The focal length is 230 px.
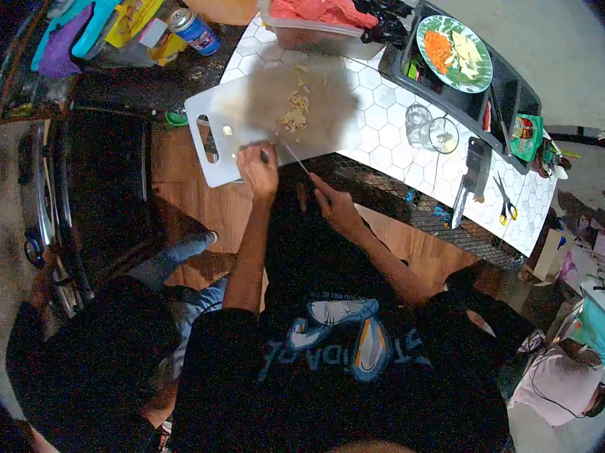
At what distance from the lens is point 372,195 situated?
0.579 meters

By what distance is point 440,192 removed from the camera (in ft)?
1.806

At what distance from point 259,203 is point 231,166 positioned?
14.2cm

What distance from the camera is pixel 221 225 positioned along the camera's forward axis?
57.52 inches

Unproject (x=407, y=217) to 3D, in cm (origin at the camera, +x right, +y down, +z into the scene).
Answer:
(28.6, -2.7, 59.0)

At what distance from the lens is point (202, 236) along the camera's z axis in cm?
134.0

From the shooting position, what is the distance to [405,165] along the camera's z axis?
21.16 inches

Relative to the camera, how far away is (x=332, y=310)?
1.120 feet

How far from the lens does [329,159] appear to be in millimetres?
548

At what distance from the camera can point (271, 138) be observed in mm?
518

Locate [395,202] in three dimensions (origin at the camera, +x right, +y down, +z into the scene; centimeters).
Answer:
(24.6, -6.4, 57.9)

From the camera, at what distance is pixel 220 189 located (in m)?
1.498

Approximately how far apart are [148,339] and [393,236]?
59.50 inches

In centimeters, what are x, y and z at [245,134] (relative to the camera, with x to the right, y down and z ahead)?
(-13.8, -22.2, 51.6)
